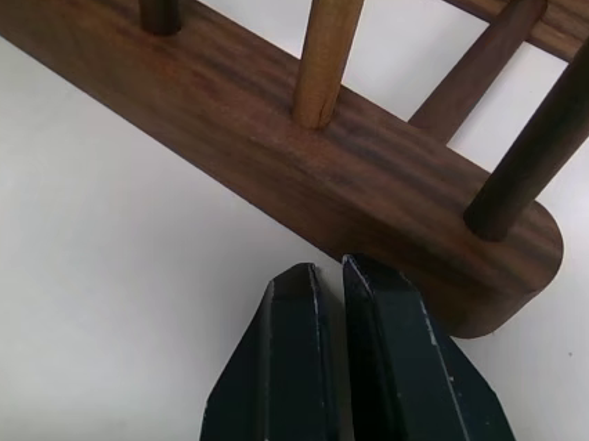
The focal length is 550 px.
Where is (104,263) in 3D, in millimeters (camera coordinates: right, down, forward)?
(-36, 8, 101)

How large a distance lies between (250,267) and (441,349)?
0.142 ft

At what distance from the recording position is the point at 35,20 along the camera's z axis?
0.384 feet

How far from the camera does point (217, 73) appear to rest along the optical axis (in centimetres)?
10.5

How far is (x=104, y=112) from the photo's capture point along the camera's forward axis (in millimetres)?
121

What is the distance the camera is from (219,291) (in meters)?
0.100

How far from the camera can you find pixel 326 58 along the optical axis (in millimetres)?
91

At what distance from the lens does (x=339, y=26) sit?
0.087m

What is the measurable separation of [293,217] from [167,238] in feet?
0.080

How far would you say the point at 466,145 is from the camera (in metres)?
0.130

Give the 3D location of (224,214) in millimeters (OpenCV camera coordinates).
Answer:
(-14, -1, 108)

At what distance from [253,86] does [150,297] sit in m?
0.044

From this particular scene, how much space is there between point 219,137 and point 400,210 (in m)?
0.037

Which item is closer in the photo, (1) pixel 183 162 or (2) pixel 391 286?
(2) pixel 391 286

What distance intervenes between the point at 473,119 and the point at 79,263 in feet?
0.318

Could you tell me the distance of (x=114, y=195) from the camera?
0.109 m

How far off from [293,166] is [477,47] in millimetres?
71

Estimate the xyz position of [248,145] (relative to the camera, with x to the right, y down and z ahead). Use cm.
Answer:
(-0.8, -1.4, 10.1)

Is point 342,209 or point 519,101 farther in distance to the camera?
point 519,101

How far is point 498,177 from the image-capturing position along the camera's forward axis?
0.280 ft

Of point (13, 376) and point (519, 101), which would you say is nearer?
point (13, 376)
